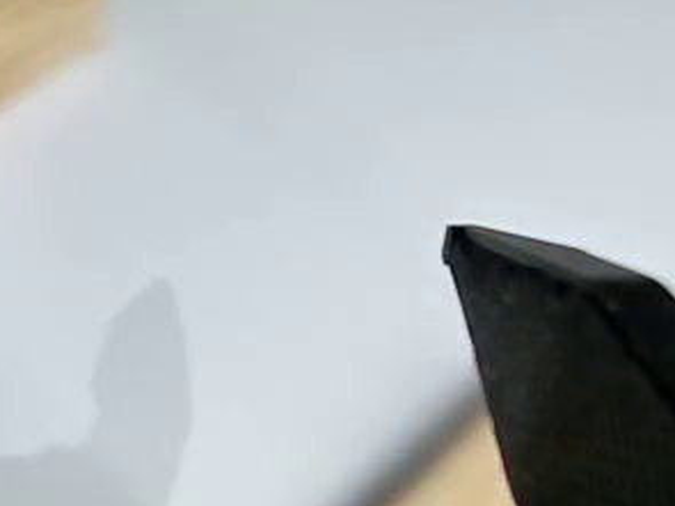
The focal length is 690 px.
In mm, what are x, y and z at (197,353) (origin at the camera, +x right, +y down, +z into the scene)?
(-36, 26, 176)

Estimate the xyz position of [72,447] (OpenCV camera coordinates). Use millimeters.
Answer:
(-61, 45, 156)

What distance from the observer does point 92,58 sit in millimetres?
206

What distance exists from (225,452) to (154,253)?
0.181 feet

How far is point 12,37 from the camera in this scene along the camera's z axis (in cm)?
17.1

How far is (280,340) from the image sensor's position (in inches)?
7.33

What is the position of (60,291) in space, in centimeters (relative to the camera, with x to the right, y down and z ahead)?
(-7.1, 1.0, 17.0)

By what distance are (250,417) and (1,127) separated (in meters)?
0.11

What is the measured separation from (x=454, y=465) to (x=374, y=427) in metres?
0.03

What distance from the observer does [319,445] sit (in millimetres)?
177

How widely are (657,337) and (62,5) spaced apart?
0.561 ft

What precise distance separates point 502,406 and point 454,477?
0.263ft

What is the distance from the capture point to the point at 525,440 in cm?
8.6

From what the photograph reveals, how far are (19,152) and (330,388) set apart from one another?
0.351 feet

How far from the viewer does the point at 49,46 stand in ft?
0.60

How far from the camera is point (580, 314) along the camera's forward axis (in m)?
0.07

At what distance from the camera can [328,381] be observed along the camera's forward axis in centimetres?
18.6

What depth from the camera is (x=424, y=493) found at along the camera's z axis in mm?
162
